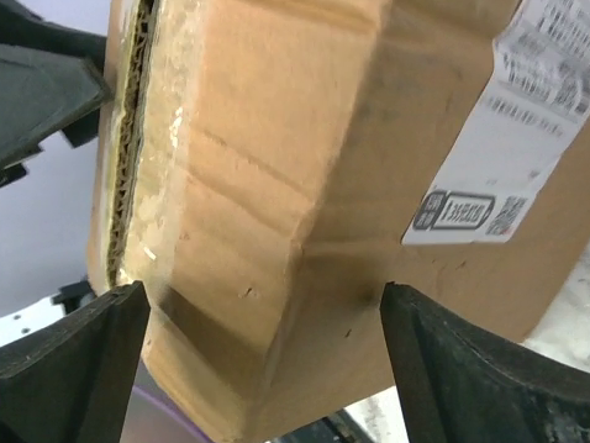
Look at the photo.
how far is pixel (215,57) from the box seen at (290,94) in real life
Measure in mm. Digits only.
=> 27
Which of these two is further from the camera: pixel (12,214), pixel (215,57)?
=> pixel (12,214)
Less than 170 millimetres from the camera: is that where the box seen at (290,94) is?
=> Yes.
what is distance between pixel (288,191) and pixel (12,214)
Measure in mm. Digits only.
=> 712
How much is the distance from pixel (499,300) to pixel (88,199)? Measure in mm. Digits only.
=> 686
